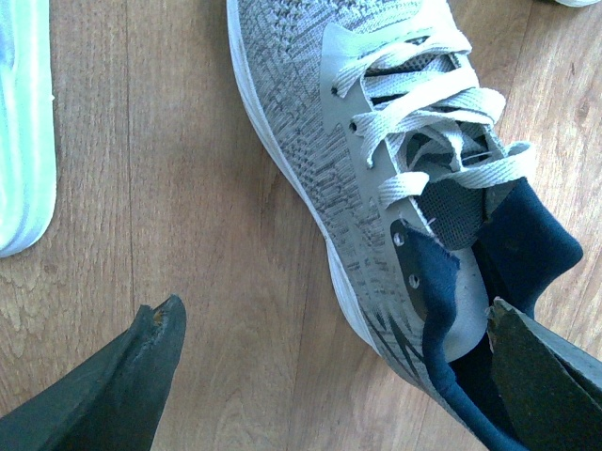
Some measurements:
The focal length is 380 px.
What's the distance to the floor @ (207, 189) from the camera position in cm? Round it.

20

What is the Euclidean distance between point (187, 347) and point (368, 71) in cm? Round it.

19

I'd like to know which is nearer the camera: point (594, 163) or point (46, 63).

point (46, 63)

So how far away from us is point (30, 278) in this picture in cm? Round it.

20

